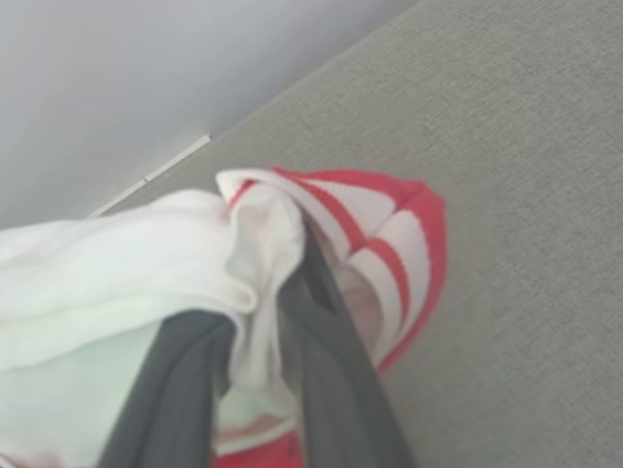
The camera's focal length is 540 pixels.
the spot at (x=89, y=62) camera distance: 43.8 cm
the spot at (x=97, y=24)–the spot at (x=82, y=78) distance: 5.5 cm
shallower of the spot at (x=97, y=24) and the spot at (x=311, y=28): the spot at (x=97, y=24)
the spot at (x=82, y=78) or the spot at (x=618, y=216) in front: the spot at (x=618, y=216)
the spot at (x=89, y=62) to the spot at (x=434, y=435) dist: 38.8 cm
